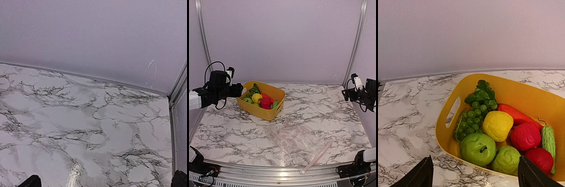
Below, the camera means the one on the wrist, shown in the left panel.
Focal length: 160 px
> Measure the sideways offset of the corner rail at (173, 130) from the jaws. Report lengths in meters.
My estimate is 0.186 m to the right.
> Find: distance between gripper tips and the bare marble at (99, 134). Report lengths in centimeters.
Something like 26.0 cm.
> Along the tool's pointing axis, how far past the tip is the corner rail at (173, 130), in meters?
About 0.256 m along the axis.
